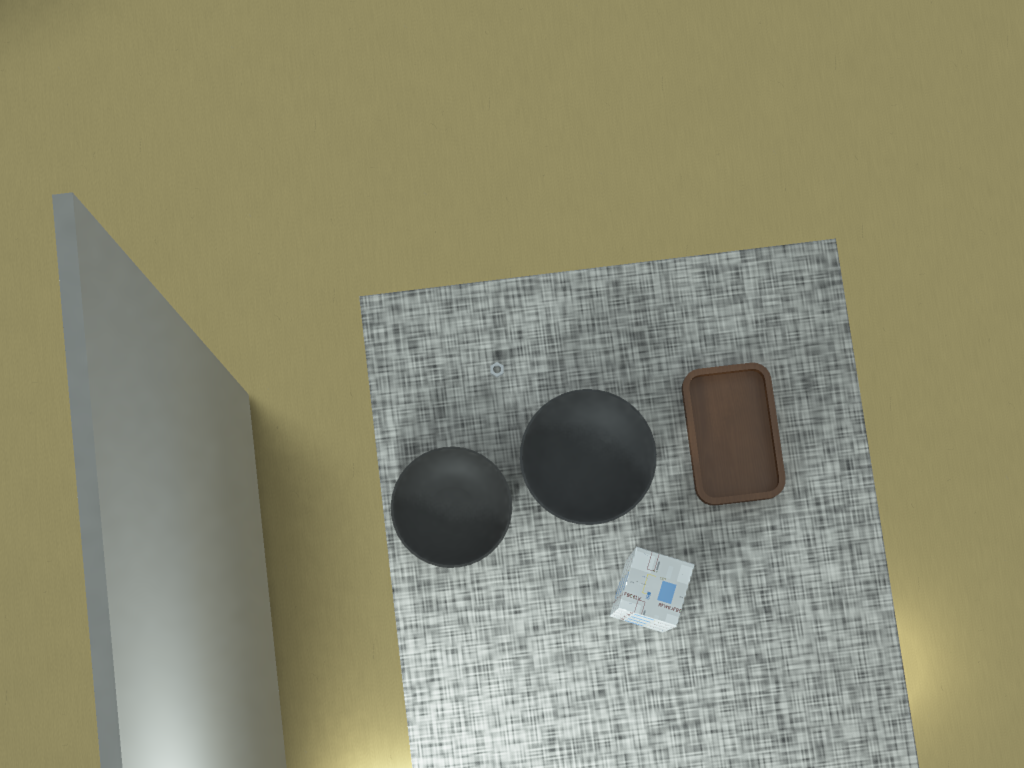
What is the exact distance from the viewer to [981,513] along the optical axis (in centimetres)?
295.2

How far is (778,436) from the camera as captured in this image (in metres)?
2.294

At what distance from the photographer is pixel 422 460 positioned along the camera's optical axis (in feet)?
7.464

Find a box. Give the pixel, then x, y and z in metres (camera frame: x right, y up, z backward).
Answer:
(652, 590), at (0.158, -0.232, -2.081)

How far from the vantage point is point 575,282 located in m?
2.346

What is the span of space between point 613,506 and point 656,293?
280mm

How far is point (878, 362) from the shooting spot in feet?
9.821

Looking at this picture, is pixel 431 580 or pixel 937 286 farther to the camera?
pixel 937 286

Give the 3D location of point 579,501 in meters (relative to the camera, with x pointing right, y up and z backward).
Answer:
(0.084, -0.145, -2.290)

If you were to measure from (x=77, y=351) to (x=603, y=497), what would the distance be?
0.764 meters

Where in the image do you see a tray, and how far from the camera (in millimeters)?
[733,434], 2310 millimeters

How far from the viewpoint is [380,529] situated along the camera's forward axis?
2949 millimetres

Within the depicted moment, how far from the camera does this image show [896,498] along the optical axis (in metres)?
2.956

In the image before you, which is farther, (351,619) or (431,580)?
(351,619)

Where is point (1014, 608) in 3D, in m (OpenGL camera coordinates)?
(0.795, -0.355, -2.927)

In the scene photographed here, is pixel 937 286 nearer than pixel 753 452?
No

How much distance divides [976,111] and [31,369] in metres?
1.607

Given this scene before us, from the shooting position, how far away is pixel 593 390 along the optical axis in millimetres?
2267

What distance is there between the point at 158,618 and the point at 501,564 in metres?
0.483
